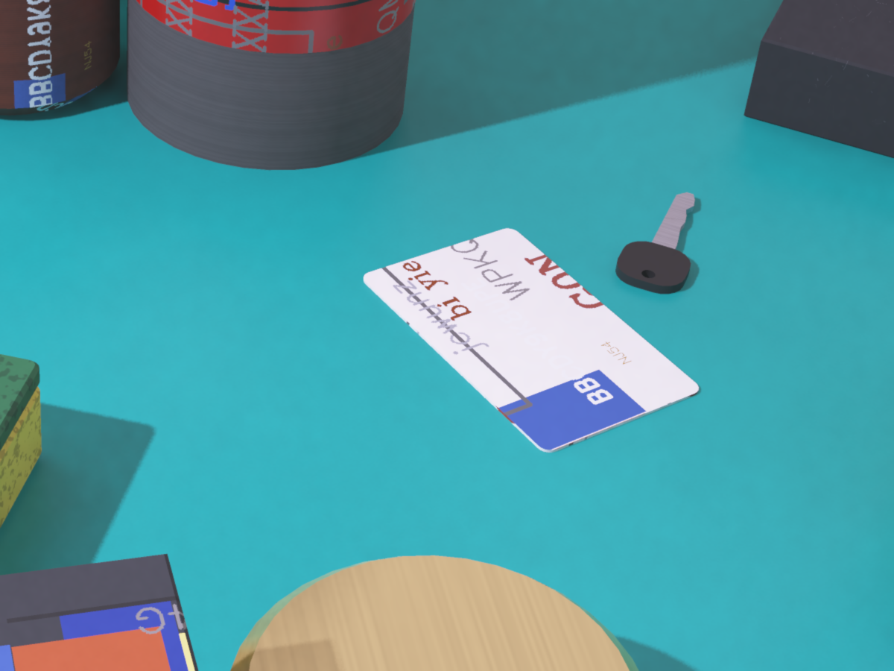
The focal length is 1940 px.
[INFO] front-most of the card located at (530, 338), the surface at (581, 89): card located at (530, 338)
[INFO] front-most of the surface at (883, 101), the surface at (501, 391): surface at (501, 391)
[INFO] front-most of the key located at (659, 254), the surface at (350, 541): surface at (350, 541)
